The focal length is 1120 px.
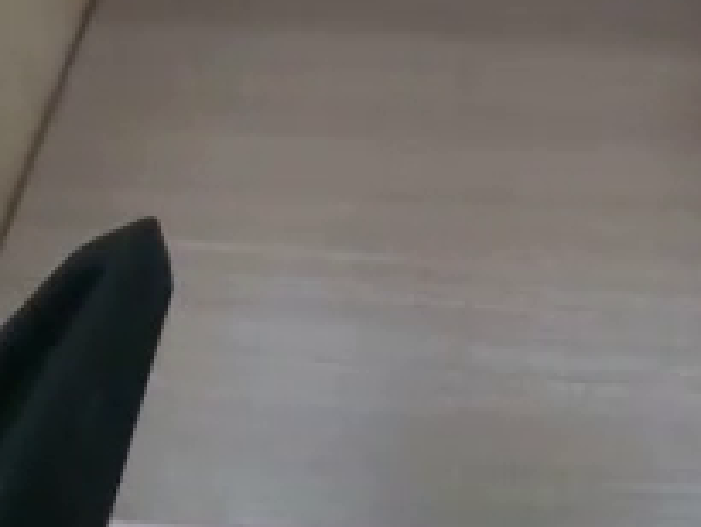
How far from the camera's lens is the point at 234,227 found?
1.683ft

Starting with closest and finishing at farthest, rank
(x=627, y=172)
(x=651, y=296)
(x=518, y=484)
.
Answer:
(x=518, y=484)
(x=651, y=296)
(x=627, y=172)

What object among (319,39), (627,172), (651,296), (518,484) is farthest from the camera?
(319,39)

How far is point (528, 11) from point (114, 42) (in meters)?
0.21

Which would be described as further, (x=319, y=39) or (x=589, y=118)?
(x=319, y=39)

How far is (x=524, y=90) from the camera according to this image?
544 millimetres

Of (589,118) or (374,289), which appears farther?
(589,118)

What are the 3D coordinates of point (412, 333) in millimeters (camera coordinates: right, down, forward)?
(26, 30, 474)

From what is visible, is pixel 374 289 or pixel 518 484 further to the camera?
pixel 374 289

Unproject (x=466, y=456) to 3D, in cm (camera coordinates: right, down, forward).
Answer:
(4.5, 7.6, 43.9)

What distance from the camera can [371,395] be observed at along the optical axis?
459 millimetres

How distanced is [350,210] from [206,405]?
0.11 meters

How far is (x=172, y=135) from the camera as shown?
54.7 cm

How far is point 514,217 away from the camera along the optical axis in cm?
50.3

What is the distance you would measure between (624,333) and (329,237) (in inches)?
5.32

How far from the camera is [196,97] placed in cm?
56.0

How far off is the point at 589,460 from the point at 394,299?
0.11 metres

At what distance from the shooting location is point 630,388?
1.473 ft

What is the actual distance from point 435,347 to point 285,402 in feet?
0.21

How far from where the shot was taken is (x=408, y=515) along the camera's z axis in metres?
0.43

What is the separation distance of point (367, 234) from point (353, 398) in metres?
0.08

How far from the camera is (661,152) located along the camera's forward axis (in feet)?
1.70

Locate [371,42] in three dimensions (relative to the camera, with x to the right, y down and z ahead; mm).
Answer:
(11, -109, 570)
